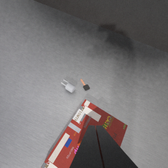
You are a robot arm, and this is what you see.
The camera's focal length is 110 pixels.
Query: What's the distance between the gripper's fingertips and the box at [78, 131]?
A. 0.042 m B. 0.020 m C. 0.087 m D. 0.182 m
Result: D.
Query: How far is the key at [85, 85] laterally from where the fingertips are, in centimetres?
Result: 1.2 cm to the left
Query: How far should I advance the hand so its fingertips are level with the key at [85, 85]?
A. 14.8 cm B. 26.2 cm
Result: B.
